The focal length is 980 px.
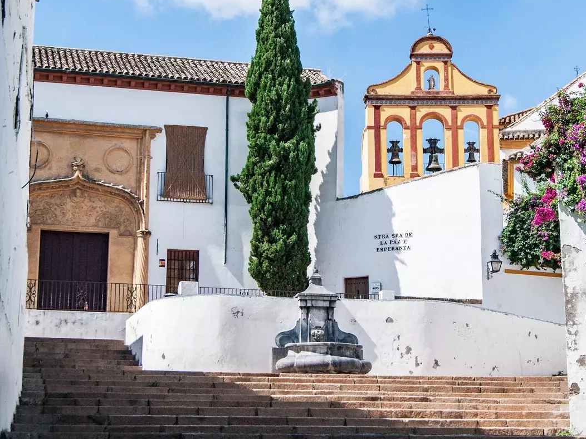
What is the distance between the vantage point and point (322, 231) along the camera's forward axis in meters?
25.1

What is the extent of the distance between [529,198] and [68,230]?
441 inches

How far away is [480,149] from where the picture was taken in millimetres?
26389

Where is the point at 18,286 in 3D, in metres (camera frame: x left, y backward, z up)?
(2.60, -9.41, -0.63)

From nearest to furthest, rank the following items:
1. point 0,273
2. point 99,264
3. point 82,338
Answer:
point 0,273
point 82,338
point 99,264

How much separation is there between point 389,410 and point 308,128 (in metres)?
14.2

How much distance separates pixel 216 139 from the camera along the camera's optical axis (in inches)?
1000

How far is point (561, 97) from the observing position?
1034cm

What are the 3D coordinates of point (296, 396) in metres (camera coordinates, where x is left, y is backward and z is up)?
(-0.04, -12.09, -2.19)

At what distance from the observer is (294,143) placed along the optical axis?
2336 centimetres

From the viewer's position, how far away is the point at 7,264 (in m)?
7.42

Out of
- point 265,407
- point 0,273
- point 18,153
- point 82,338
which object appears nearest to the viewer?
point 0,273

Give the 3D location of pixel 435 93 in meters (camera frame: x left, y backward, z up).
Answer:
(-3.93, -26.59, 3.48)

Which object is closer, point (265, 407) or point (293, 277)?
point (265, 407)

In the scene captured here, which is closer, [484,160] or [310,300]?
[310,300]

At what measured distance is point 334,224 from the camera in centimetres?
2499

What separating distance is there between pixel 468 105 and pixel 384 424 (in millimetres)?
18244

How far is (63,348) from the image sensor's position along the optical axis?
17.8 meters

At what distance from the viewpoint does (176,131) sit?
25.2 metres

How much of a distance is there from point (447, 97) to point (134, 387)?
53.6 feet

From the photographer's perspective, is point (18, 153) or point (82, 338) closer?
point (18, 153)

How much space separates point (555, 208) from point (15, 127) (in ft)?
19.8

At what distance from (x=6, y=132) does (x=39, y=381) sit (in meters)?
6.89
